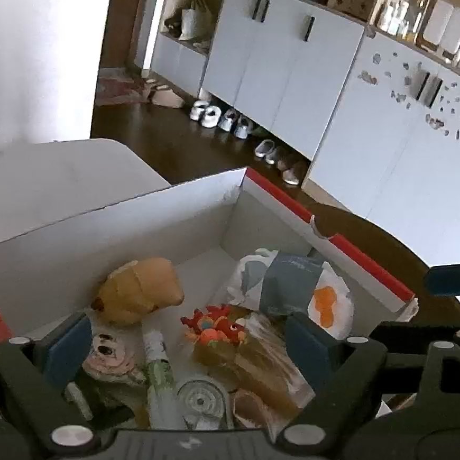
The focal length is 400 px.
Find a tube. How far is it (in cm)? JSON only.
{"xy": [159, 369], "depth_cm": 28.4}
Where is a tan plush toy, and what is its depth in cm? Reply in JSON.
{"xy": [140, 290], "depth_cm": 31.3}
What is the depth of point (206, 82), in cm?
253.2
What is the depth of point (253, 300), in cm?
31.8
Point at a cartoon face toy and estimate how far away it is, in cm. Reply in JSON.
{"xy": [109, 356], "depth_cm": 27.9}
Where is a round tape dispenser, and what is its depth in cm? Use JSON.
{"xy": [201, 401], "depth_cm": 29.0}
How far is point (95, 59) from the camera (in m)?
1.197
